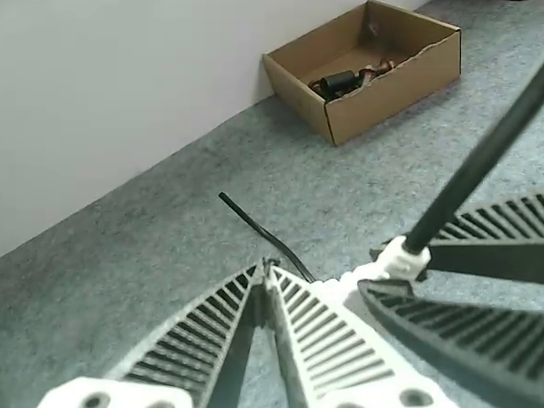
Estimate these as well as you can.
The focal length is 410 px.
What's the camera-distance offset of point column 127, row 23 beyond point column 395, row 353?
~31.2 cm

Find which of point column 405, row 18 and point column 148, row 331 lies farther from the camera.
point column 405, row 18

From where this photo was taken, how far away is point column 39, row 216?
~44.9 cm

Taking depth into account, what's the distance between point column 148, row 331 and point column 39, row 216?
~22.2 cm

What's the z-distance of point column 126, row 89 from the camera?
~42.2 cm

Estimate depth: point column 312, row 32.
~47.6 cm

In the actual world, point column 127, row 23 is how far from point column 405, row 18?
~28.1 cm

